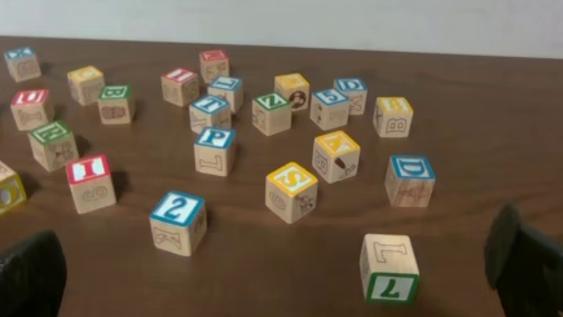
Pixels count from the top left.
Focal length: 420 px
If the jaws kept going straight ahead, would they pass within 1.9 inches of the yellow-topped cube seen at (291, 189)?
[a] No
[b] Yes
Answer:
[a] No
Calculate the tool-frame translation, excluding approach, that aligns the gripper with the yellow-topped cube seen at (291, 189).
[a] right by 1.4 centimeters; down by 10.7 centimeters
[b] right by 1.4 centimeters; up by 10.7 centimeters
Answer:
[a] right by 1.4 centimeters; down by 10.7 centimeters
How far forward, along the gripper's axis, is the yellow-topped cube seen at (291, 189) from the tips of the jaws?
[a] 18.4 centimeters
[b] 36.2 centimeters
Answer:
[a] 18.4 centimeters
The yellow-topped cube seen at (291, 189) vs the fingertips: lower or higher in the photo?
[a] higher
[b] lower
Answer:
[a] higher
